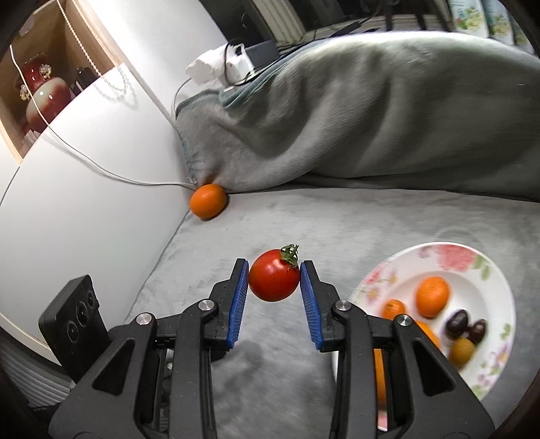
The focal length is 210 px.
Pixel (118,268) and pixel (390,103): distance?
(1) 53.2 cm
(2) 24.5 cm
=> (1) 53.2 cm
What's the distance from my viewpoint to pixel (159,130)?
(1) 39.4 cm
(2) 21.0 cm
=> (1) 39.4 cm
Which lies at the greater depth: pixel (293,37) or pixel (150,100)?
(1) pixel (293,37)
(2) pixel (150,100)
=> (1) pixel (293,37)
